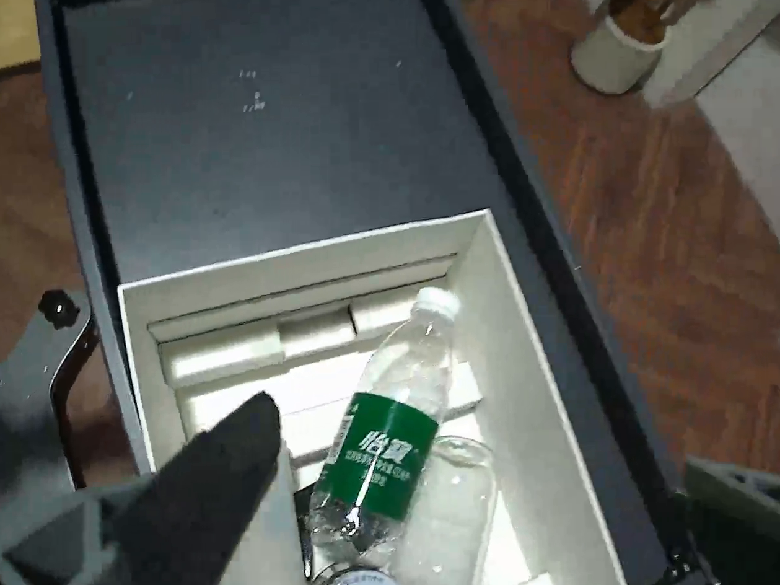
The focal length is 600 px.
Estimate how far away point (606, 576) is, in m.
0.344
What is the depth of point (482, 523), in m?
0.443
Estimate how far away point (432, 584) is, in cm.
41.0
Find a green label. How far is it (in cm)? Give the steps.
Pixel: (386, 436)
Endpoints: (359, 506), (398, 401)
Size in pixels = sqrt((398 - 359)^2 + (506 - 401)^2) = 112 px
True size: about 6.6 cm
Distance = focal length * true size / size in pixels = 600 * 6.6 / 112 = 35.4 cm
